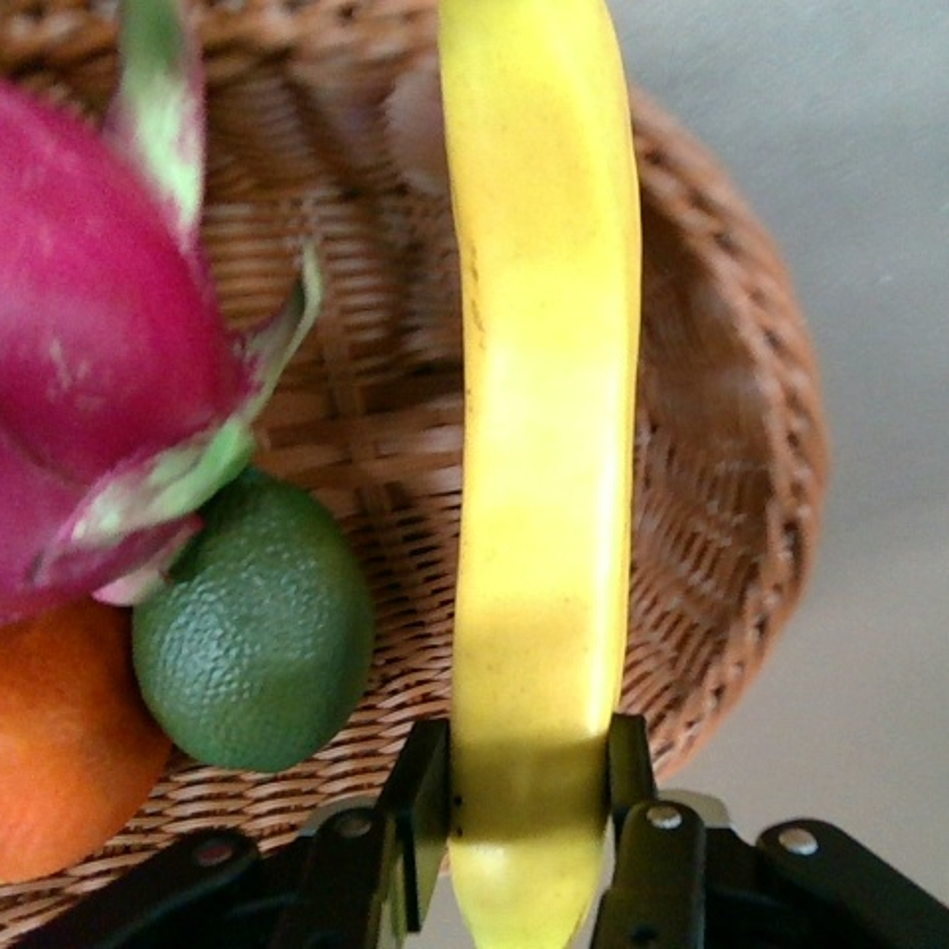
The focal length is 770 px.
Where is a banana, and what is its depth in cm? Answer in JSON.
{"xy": [544, 186], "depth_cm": 12.7}
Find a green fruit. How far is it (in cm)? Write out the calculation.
Location: (254, 641)
Endpoints: (184, 748), (335, 525)
Size in pixels = √((335 - 184)² + (748 - 525)²) = 269 px
Real size ≈ 7.2 cm
Distance from the camera = focal length · real size / size in pixels = 770 · 7.2 / 269 = 20.6 cm
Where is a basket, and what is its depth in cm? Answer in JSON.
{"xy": [325, 149], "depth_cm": 19.6}
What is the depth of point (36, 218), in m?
0.124
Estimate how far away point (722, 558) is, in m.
0.222
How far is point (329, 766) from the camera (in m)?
0.251
